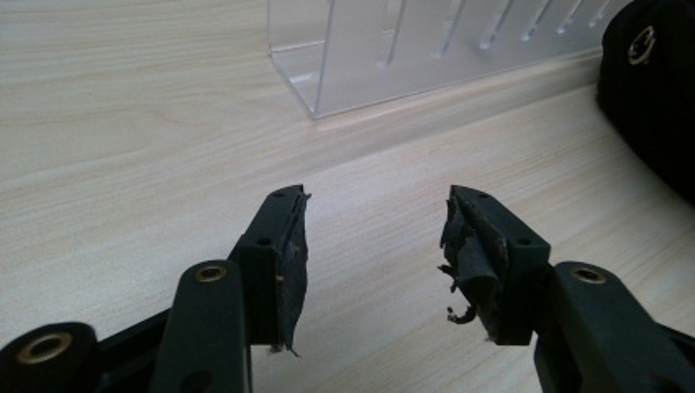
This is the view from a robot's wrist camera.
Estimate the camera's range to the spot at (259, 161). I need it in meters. 0.173 meters
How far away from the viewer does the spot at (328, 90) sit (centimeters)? 18.2 centimeters
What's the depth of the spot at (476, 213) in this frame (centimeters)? 8.9 centimeters
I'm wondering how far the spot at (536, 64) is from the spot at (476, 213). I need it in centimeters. 24.1 centimeters
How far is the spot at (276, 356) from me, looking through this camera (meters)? 0.125 meters
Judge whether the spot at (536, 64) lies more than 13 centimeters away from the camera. Yes
